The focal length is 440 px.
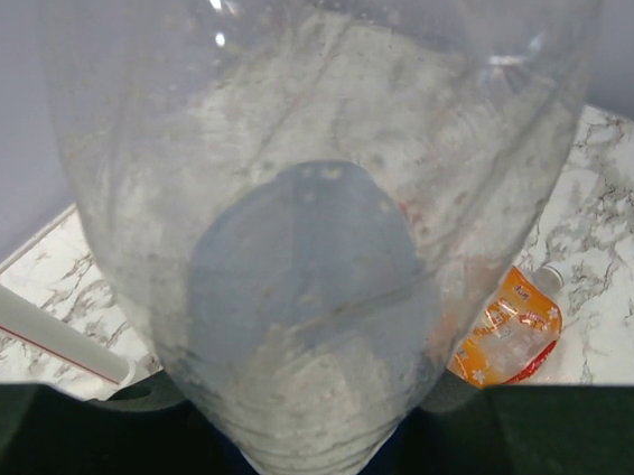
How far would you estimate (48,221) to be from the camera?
0.598 metres

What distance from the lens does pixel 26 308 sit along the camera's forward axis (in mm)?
299

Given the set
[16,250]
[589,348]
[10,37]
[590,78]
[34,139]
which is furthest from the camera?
[590,78]

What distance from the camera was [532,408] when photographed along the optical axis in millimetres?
32

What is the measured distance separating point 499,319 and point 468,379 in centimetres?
8.6

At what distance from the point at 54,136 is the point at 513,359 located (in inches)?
22.91

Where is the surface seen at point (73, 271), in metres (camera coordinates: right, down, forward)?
(-0.300, 0.042, 0.549)

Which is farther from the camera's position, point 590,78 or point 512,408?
point 590,78

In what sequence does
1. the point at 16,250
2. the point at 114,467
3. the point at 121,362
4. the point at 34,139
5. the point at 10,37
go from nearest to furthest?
the point at 114,467 < the point at 121,362 < the point at 10,37 < the point at 34,139 < the point at 16,250

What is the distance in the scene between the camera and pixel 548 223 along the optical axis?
0.530m

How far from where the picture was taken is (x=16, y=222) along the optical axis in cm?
56.5

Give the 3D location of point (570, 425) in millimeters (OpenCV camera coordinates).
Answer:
(19, 14, 32)

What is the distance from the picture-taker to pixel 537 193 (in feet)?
1.802

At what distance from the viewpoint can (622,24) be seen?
579 millimetres

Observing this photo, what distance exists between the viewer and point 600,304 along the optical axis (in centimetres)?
46.9

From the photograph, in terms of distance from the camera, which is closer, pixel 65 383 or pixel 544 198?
pixel 65 383

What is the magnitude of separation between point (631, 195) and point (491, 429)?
2.124ft

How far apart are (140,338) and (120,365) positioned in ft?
0.276

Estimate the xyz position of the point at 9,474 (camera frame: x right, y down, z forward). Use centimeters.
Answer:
(-2.1, 1.7, 3.1)

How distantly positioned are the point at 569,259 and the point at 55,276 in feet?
2.036

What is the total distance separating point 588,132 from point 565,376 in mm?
362

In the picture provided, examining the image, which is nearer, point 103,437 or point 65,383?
point 103,437

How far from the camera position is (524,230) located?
0.524 meters
